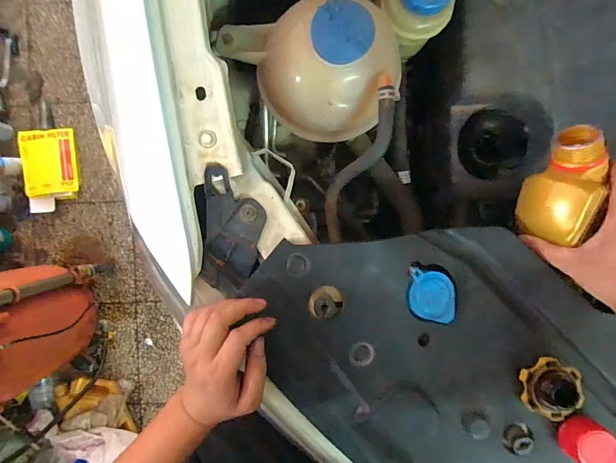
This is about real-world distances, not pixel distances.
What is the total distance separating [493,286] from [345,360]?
18.5 centimetres

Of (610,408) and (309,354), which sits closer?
(309,354)

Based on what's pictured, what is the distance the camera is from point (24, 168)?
1.205m

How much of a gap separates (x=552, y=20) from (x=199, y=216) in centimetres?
48.7

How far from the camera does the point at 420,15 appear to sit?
0.426 metres

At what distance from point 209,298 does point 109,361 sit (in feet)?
3.831

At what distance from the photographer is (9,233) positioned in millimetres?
1230

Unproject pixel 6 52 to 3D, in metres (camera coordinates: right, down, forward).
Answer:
(-1.175, -0.698, 1.259)

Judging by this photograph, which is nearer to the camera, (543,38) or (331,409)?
(331,409)

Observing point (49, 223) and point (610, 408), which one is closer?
point (610, 408)

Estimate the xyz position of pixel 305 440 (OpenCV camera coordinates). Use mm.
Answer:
(-5, 234, 410)

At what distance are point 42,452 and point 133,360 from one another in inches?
15.34

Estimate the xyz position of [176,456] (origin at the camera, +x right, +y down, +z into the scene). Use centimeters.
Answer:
(-13.6, 23.1, 36.2)

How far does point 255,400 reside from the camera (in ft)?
1.156

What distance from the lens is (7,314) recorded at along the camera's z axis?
33.79 inches

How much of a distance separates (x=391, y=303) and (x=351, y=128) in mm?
198

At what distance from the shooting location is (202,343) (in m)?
0.337

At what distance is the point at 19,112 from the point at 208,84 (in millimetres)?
1411

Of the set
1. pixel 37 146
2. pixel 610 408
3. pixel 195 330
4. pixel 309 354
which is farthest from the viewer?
pixel 37 146

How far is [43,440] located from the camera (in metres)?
1.150

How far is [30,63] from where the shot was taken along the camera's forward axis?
1.243 m

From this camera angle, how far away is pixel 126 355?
1.313 metres

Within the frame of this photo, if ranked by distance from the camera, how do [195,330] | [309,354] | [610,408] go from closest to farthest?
[195,330] → [309,354] → [610,408]
